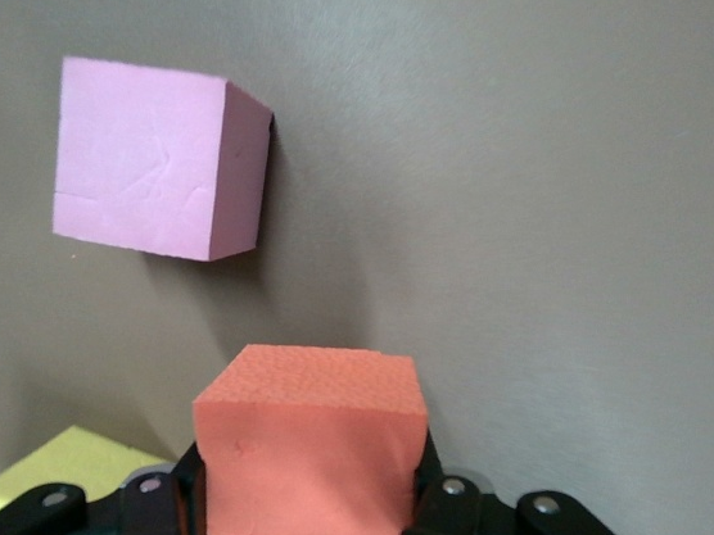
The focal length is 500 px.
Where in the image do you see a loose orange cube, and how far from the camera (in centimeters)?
(312,462), 12.8 centimeters

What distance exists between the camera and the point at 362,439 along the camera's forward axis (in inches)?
5.05

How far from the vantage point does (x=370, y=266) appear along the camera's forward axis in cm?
22.8

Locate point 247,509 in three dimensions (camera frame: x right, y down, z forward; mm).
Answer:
(-29, 64, 129)

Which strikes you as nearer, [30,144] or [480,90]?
[480,90]

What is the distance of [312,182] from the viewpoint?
0.23 metres

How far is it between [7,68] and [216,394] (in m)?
0.21

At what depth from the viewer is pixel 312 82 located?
0.22 meters

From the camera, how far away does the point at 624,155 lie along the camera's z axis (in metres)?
0.21

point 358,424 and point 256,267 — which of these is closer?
point 358,424

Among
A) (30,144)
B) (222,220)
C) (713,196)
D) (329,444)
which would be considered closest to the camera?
(329,444)

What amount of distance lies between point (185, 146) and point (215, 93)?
0.02 m

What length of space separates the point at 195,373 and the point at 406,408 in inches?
5.67

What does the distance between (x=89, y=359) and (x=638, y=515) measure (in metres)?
0.27

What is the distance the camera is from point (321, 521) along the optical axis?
130 mm

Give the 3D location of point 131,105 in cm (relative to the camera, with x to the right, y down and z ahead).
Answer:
(-7.7, -5.6, 16.9)

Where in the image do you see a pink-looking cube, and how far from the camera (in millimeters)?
[161, 157], 170 millimeters

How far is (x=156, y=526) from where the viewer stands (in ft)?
0.31

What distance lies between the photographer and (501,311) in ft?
0.74
